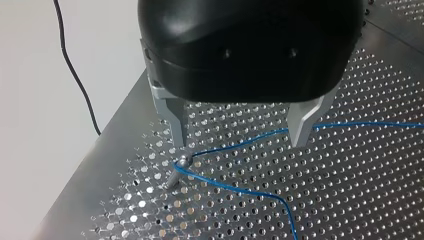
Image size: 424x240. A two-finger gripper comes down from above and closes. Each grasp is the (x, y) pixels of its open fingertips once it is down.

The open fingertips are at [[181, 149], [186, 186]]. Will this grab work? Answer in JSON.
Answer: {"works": true}

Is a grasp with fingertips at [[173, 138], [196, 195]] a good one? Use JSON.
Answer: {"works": true}

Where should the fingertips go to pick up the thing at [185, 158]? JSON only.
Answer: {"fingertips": [[172, 153], [190, 182]]}

